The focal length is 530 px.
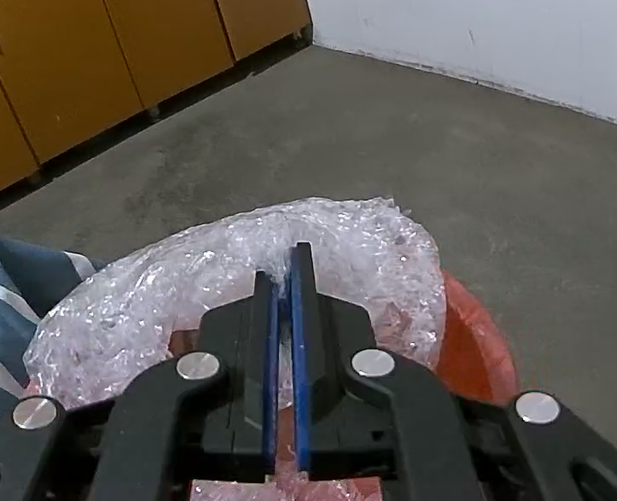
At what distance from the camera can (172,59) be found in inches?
66.63

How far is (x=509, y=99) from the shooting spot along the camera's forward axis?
136.7cm

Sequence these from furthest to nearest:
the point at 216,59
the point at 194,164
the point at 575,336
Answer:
the point at 216,59
the point at 194,164
the point at 575,336

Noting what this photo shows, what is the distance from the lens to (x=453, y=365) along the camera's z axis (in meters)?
0.288

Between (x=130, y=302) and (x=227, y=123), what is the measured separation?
160.3 cm

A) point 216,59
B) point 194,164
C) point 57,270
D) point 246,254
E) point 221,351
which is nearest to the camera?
point 221,351

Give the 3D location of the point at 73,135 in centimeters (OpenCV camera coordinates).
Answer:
(-78.9, -36.0, 161.2)

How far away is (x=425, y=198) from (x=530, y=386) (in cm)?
53.0

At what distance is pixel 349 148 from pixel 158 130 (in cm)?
74.9

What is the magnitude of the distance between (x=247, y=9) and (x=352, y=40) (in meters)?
0.404

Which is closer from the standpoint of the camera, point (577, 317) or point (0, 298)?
point (0, 298)

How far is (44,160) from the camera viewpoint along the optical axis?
1.592 m

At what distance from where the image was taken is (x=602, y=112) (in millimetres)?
1168

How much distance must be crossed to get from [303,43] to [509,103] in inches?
39.21

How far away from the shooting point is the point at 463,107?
1.396 metres

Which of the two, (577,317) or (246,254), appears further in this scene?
(577,317)

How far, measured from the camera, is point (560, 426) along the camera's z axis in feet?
0.230

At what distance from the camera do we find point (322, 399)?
0.082m

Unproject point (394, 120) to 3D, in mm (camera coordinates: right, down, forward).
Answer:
(245, -359, 1436)

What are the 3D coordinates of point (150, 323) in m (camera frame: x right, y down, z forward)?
(-0.040, 0.020, 0.131)

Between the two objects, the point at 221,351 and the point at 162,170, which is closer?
the point at 221,351

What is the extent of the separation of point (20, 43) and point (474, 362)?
1.615 meters

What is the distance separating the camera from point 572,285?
0.862 m
